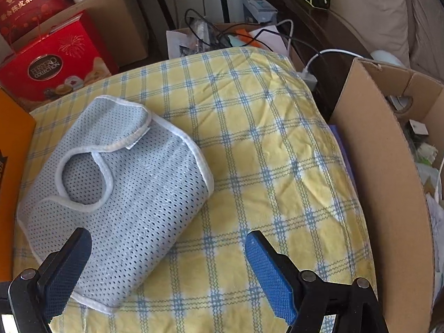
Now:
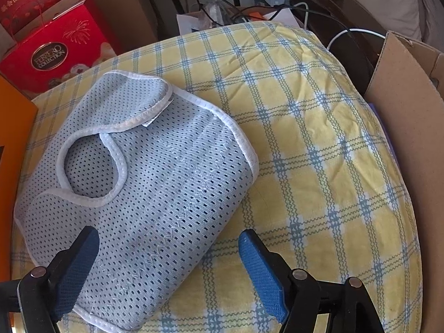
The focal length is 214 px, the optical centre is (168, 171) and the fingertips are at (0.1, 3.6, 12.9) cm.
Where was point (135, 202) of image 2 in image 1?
[119, 209]
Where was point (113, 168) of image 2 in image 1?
[102, 181]
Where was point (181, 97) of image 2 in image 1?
[158, 123]
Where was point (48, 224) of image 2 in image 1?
[48, 225]
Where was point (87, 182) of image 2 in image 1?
[81, 191]
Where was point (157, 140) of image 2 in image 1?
[137, 159]
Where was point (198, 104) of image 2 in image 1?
[171, 130]
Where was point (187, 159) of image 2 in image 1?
[158, 177]
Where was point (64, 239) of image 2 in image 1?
[62, 237]
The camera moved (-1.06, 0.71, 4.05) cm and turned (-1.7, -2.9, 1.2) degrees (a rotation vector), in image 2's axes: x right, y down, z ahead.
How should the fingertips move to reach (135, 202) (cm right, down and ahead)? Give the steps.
Same point in image 1: (119, 209)
Lens distortion: small
Without the rotation = (119, 209) rotated by (1.7, 2.9, -1.2) degrees = (131, 203)
Shift in x = 131 - 135 = -4 px, too small to triangulate
Depth by eye ~ 13.7 cm
Right of the camera = (x - centre x) * depth / focal length = (135 - 168) * 13.7 / 214 = -2.1 cm
Down from the camera = (y - centre y) * depth / focal length = (202 - 171) * 13.7 / 214 = 2.0 cm
From the fingertips = (right, down, depth) - fingertips = (-2.1, 2.0, 13.7) - (0.1, 3.6, 12.9) = (-2.2, -1.6, 0.8) cm
Is that point where the fingertips would close? maybe
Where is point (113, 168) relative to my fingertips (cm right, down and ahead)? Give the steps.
Same point in image 1: (102, 181)
Lens distortion: small
Without the rotation = (102, 181) rotated by (1.7, 2.9, -1.2) degrees = (114, 176)
Shift in y = 176 - 168 = 8 px, too small to triangulate
Depth by eye ~ 16.1 cm
Right of the camera = (x - centre x) * depth / focal length = (113 - 168) * 16.1 / 214 = -4.1 cm
Down from the camera = (y - centre y) * depth / focal length = (168 - 171) * 16.1 / 214 = -0.2 cm
From the fingertips = (right, down, depth) - fingertips = (-4.1, -0.2, 16.1) - (0.1, 3.6, 12.9) = (-4.2, -3.8, 3.2) cm
Is that point where the fingertips would close? no
